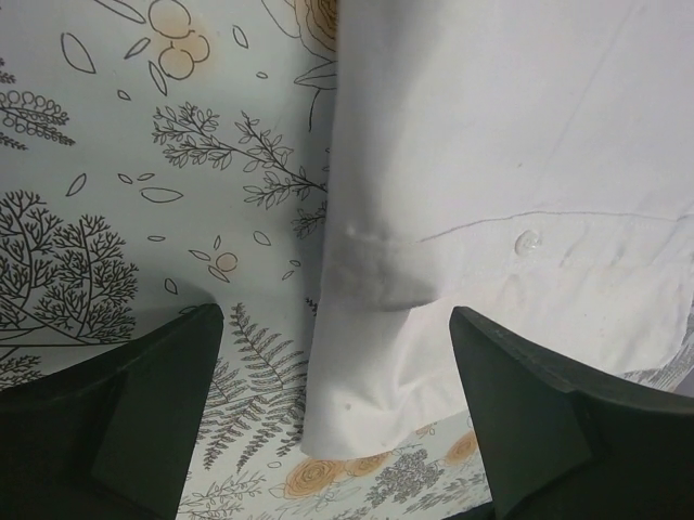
Compare the depth of point <223, 46> and point <242, 261>. Which is farther?

point <242, 261>

Say the depth of point <223, 199>. A rough figure will do. Say it as you would aloud.

thirteen centimetres

Which is closest to the camera between point <521, 502> and point <567, 160>?

point <521, 502>

Estimate how far from the lens point <565, 137> is. A rough figure will do. Say it as you would aloud.

eighteen centimetres

